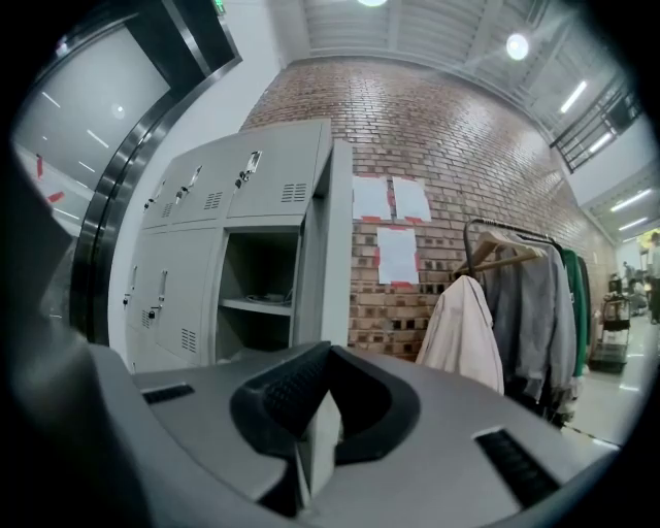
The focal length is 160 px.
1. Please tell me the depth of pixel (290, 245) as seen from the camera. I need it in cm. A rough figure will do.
54 centimetres.
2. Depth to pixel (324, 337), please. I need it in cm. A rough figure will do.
11 centimetres.
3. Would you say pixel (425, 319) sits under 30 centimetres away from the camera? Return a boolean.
False
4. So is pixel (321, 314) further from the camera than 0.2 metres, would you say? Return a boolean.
False
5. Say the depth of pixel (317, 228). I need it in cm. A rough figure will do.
23 centimetres.
